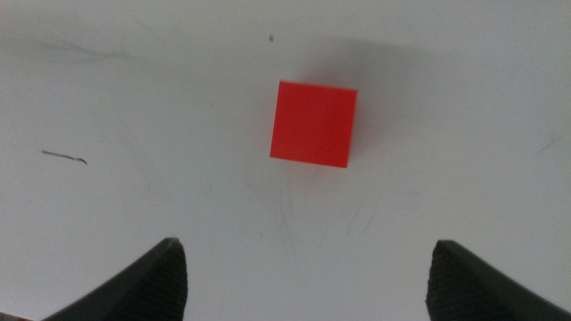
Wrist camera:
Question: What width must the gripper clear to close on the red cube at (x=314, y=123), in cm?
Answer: about 4.9 centimetres

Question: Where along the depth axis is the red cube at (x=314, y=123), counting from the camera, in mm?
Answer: about 249 millimetres

